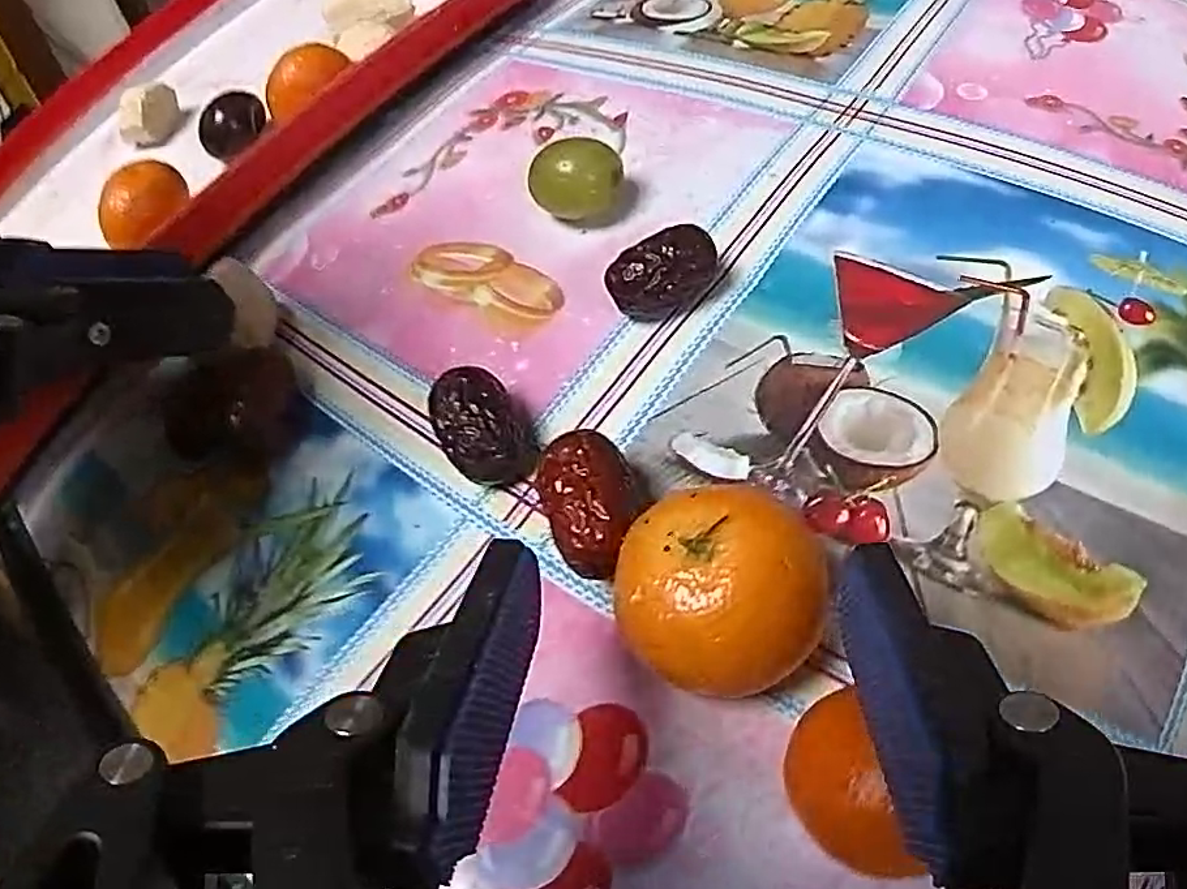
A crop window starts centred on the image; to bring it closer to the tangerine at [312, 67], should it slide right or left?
left
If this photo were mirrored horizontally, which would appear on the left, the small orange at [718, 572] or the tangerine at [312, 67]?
the small orange
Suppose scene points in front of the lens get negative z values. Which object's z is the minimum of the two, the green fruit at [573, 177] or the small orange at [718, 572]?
the green fruit
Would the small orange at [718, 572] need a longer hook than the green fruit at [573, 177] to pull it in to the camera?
no
